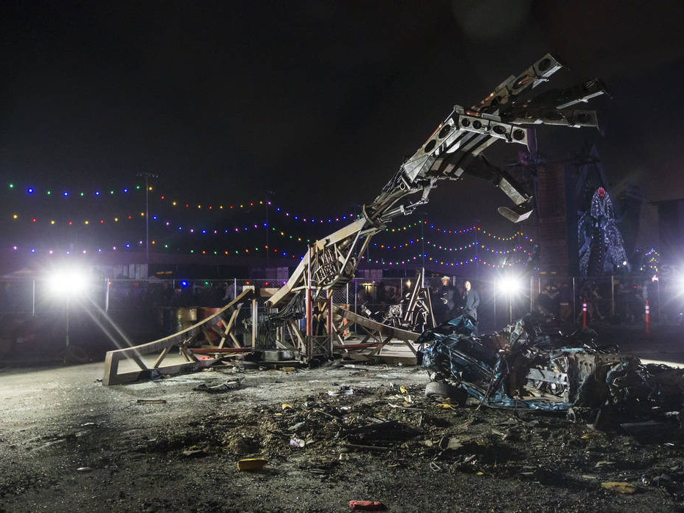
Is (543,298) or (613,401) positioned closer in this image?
(613,401)

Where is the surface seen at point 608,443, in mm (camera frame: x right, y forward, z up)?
(3116, 5271, -2187)

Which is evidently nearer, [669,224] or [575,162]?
[575,162]

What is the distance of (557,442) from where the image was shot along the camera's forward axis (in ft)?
17.5

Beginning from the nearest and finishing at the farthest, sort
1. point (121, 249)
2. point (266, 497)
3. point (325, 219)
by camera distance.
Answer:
point (266, 497) → point (121, 249) → point (325, 219)

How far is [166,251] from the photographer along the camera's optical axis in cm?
3932

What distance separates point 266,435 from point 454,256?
178 feet

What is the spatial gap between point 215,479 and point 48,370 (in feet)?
32.0

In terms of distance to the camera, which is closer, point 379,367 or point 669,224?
point 379,367

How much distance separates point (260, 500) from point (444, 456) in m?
2.06

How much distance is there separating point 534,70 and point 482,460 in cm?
423

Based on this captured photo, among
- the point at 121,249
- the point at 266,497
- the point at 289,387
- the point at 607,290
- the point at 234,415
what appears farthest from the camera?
the point at 121,249

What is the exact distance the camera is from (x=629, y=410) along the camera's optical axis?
5.76 metres

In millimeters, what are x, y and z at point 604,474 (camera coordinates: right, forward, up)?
(2572, 4425, -2137)

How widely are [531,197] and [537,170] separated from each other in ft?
83.8

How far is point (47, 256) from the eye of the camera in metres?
30.9

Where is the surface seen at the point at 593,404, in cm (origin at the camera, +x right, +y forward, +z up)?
(339, 609, -199)

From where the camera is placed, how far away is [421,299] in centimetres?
1885

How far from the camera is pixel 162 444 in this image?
5.66m

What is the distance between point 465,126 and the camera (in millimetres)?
5648

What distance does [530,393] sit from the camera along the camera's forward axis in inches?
295

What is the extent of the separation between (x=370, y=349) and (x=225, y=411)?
8630 mm

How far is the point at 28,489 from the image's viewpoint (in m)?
4.38
